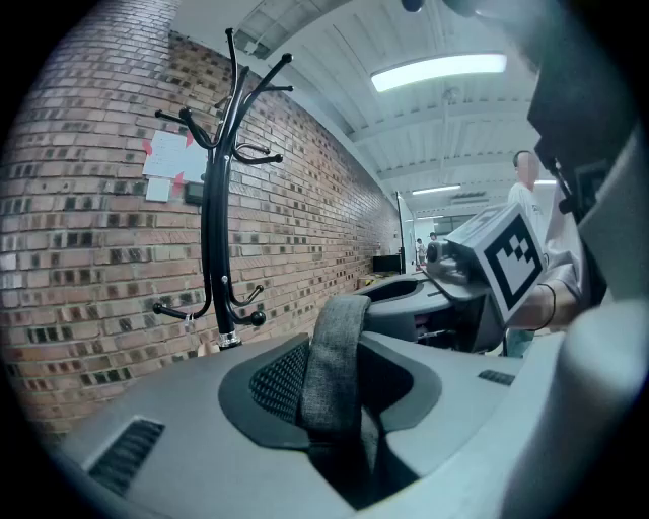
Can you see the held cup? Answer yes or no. no
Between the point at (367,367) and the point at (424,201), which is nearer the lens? the point at (367,367)
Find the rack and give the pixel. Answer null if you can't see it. (215,233)
